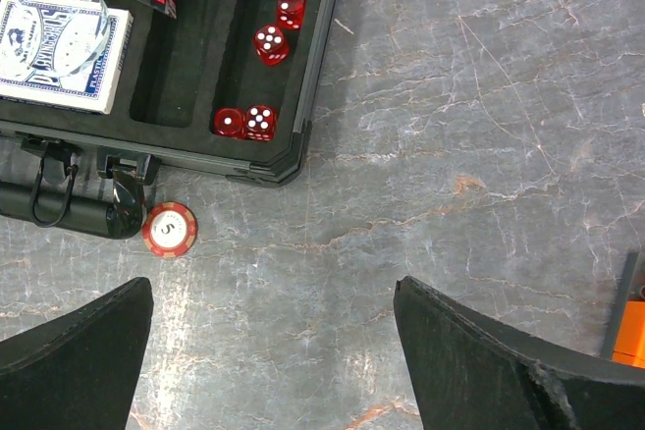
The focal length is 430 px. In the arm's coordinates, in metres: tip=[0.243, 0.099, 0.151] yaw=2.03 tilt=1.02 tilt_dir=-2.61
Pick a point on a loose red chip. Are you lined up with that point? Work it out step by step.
Loose red chip: pixel (169, 229)
Spot straight below the gripper: (301, 288)
Gap right in the picture: about -0.094 m
Gap up in the picture: about 0.042 m
Picture right, in the arm's axes = (cos(yaw), sin(yaw)) = (cos(2.03), sin(2.03)) = (-0.443, 0.896)
Picture up, in the arm's axes = (-sin(yaw), cos(yaw)) = (-0.896, -0.443)
Move = gap right * picture right + gap up * picture up = -0.094 * (-0.443, 0.896) + 0.042 * (-0.896, -0.443) = (0.004, -0.103) m
New position = tip + move = (0.243, 0.099) + (0.004, -0.103) = (0.247, -0.004) m
Distance to move = sqrt(0.004^2 + (-0.103)^2) = 0.103 m
Lined up (within 0.02 m)? 0.103 >= 0.02, so no
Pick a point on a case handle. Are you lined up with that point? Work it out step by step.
Case handle: pixel (49, 201)
Spot straight below the gripper: (301, 288)
Gap right in the picture: about -0.172 m
Gap up in the picture: about 0.060 m
Picture right, in the arm's axes = (cos(yaw), sin(yaw)) = (cos(2.03), sin(2.03)) = (-0.443, 0.896)
Picture up, in the arm's axes = (-sin(yaw), cos(yaw)) = (-0.896, -0.443)
Move = gap right * picture right + gap up * picture up = -0.172 * (-0.443, 0.896) + 0.060 * (-0.896, -0.443) = (0.022, -0.181) m
New position = tip + move = (0.243, 0.099) + (0.022, -0.181) = (0.265, -0.082) m
Distance to move = sqrt(0.022^2 + (-0.181)^2) = 0.182 m
Lined up (within 0.02 m)? 0.182 >= 0.02, so no
